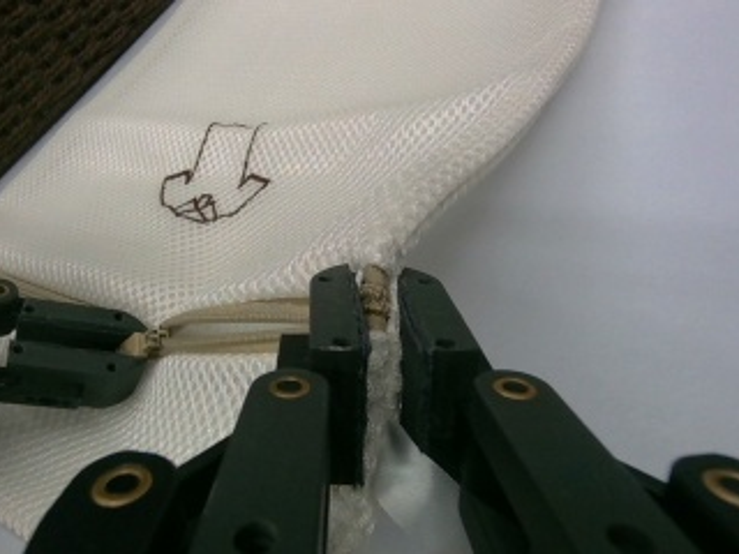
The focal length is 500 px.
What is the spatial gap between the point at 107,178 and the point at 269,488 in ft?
0.841

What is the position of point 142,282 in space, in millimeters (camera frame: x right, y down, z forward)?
(-88, 2, 187)

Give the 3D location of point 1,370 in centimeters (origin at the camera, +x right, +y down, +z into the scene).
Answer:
(-10.9, 2.8, 13.9)

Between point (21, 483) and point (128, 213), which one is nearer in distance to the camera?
point (21, 483)

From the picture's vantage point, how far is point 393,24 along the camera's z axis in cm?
28.0

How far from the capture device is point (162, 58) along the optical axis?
12.92 inches

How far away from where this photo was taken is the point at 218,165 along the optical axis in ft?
0.782

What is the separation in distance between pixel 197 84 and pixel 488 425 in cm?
29.2

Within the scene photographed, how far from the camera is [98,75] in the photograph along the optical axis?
0.337 meters

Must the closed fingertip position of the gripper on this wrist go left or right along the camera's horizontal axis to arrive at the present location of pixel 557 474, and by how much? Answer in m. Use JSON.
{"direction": "right", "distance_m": 0.021}

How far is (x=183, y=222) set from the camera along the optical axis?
222 mm

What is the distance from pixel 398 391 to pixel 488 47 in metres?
0.203

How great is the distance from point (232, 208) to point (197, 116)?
0.083 m

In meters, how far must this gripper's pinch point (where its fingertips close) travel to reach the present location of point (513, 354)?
0.060

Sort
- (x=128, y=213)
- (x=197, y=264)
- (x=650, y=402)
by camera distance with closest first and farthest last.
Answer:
(x=650, y=402)
(x=197, y=264)
(x=128, y=213)

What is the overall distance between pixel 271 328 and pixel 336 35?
0.207m

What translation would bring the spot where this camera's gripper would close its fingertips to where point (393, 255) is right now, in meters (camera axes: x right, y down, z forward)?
(0.007, -0.012, 0.015)

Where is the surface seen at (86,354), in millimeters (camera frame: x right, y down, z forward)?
(-92, 25, 155)

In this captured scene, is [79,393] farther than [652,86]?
No

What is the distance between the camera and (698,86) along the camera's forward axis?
200 millimetres

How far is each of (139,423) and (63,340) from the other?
38 millimetres

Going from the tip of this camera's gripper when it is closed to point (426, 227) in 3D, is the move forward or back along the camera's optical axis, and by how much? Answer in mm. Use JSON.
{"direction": "forward", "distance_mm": 35}

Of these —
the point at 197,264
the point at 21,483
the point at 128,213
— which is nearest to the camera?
the point at 21,483

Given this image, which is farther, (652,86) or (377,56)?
(377,56)

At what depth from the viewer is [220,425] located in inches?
5.54

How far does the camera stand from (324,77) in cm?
26.6

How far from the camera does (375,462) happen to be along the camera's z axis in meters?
0.103
